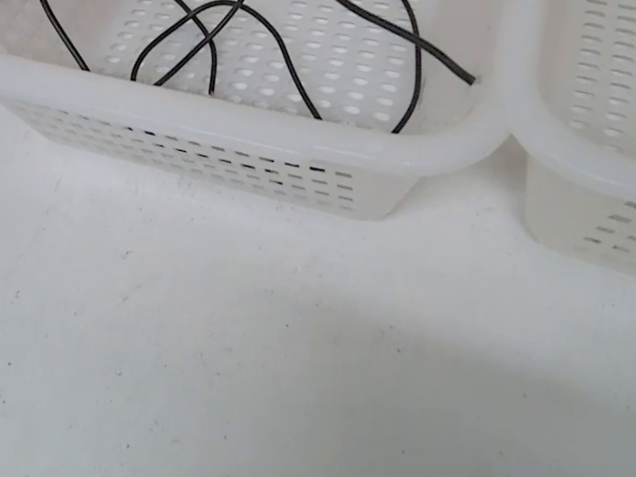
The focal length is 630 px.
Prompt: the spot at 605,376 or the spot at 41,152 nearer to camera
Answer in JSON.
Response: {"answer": "spot at 605,376"}

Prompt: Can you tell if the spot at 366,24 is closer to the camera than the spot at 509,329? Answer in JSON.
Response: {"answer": false}

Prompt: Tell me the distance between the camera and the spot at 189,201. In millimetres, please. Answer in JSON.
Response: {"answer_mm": 308}

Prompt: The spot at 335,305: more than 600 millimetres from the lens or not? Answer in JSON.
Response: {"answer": false}

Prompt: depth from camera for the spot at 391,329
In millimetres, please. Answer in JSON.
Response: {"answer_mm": 281}

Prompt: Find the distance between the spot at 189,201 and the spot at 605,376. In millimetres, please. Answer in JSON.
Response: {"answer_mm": 194}

